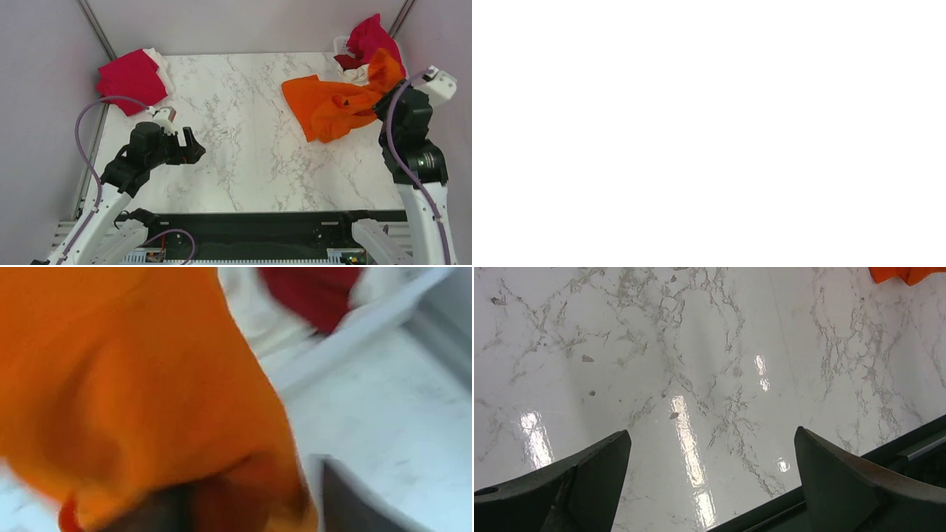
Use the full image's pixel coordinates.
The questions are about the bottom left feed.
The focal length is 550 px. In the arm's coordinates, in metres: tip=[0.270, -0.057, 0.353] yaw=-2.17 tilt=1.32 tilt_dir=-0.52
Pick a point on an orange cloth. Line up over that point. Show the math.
Orange cloth: pixel (81, 324)
Where the gripper would land: (253, 471)
Error right in the picture: about -0.017 m
Error up in the picture: about 0.013 m
Picture right, in the arm's axes = (cos(yaw), sin(yaw)) = (cos(-2.17), sin(-2.17)) = (-0.564, -0.826)
Picture up, in the arm's axes = (-sin(yaw), cos(yaw)) = (0.826, -0.564)
Move = error right * picture right + error up * picture up = -0.017 * (-0.564, -0.826) + 0.013 * (0.826, -0.564) = (0.020, 0.007) m
New position = tip + move = (0.270, -0.057) + (0.020, 0.007) = (0.290, -0.050) m
Length of the move = sqrt(0.020^2 + 0.007^2) = 0.021 m
Lined up to begin with (within 0.02 m)? 0.021 >= 0.02, so no
